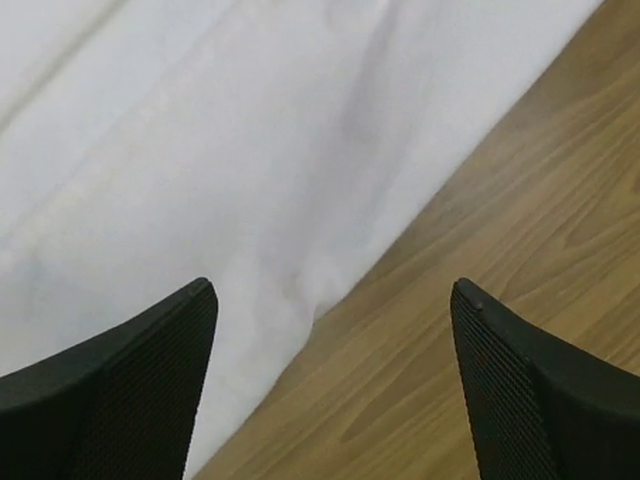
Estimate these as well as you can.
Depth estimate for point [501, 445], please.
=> 4.0 inches.
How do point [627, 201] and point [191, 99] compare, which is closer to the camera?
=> Point [191, 99].
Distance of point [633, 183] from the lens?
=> 10.6 inches.
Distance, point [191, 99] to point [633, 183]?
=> 8.5 inches.
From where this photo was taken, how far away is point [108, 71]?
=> 8.6 inches.
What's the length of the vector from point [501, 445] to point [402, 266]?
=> 6.2 inches.
